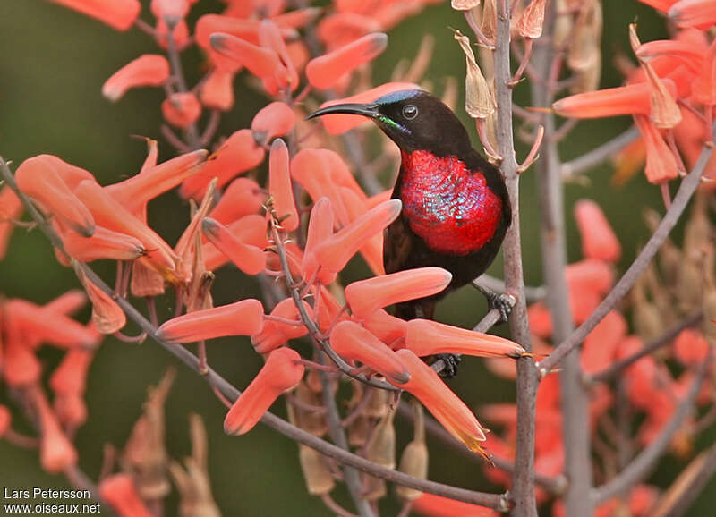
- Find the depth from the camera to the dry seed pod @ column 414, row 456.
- 49.4 cm
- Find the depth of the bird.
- 44.4 cm
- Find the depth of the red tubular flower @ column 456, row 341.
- 40.6 cm
